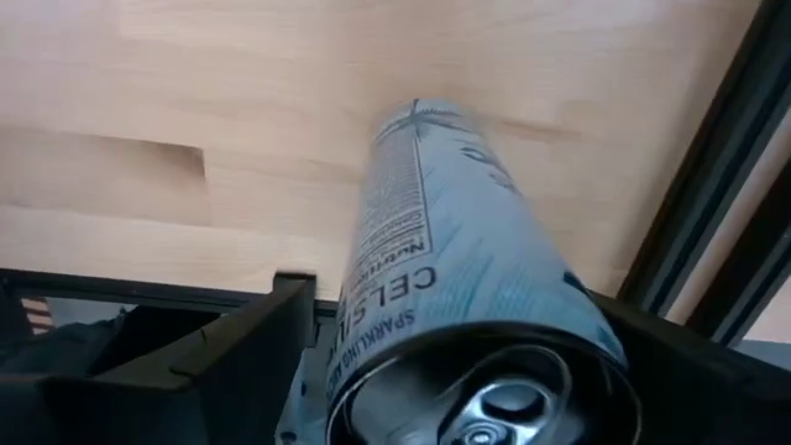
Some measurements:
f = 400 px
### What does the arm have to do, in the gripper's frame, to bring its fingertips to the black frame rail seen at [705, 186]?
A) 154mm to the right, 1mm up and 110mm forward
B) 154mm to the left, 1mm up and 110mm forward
A

